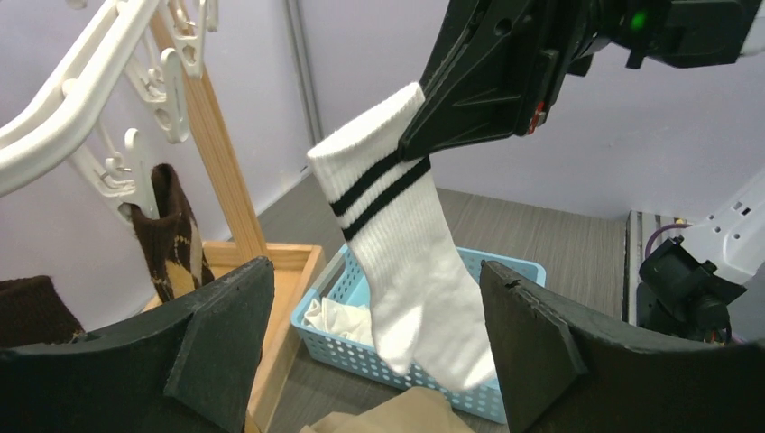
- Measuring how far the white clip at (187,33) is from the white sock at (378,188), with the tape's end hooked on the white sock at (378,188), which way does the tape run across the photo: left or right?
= left
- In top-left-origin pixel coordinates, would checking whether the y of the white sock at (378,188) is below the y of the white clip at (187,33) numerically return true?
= no
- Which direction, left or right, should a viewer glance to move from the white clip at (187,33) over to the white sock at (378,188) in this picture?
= right
